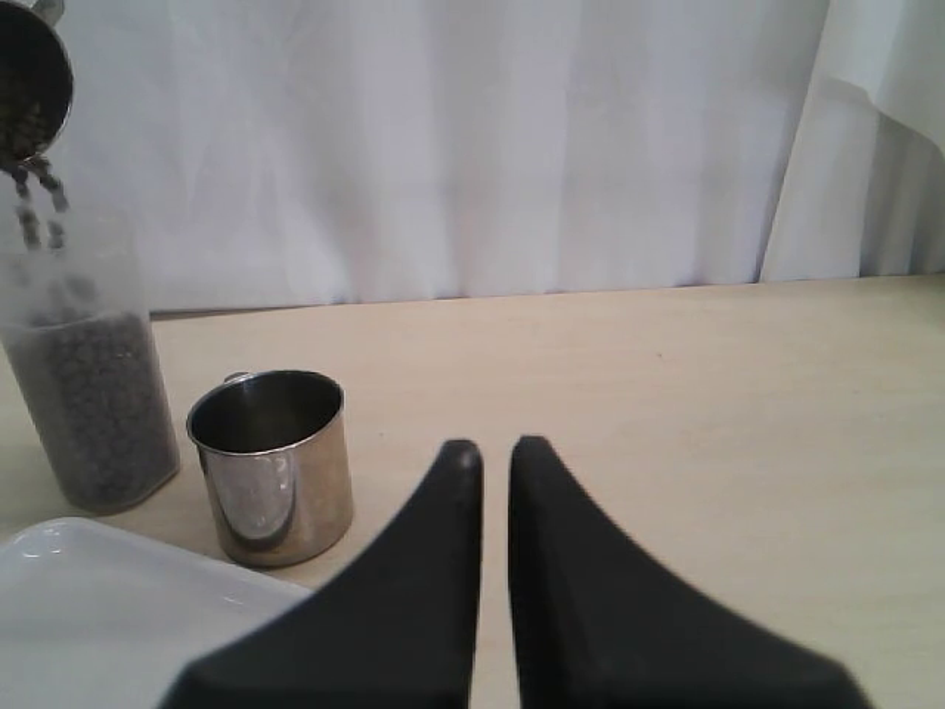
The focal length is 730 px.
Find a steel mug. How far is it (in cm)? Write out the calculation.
Position in the image: (267, 432)
Edges: (261, 373), (278, 566)
Size in pixels = sqrt((278 - 261)^2 + (566 - 373)^2) = 194 px
Physical size ≈ 11.0 cm
Depth = focal length * physical size / size in pixels = 730 * 11.0 / 194 = 41.4 cm
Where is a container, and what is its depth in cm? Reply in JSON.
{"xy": [77, 338], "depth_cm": 39.5}
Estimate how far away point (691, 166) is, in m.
0.684
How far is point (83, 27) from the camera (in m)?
0.596
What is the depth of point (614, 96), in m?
0.647
